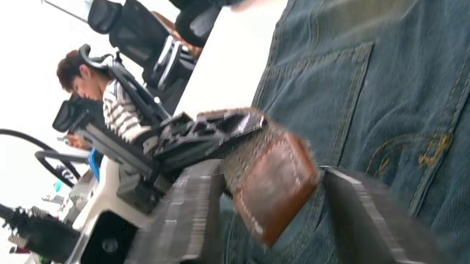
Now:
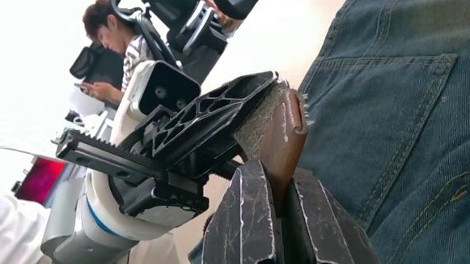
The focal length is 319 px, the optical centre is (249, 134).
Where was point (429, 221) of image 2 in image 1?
hidden
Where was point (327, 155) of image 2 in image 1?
hidden
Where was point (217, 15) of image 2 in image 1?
[187, 48]
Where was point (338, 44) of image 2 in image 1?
[281, 53]
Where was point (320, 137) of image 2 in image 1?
hidden
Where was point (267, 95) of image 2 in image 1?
moved
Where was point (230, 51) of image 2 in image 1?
[195, 77]
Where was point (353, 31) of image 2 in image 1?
[292, 39]
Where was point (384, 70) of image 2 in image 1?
[318, 67]
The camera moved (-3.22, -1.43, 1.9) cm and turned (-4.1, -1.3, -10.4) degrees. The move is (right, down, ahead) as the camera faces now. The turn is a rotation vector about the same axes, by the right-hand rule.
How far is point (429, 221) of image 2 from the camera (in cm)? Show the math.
Same point in image 1: hidden, so can't triangulate
Depth ≈ 17.8 cm
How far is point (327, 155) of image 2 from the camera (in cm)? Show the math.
Same point in image 1: hidden, so can't triangulate
Depth ≈ 26.9 cm
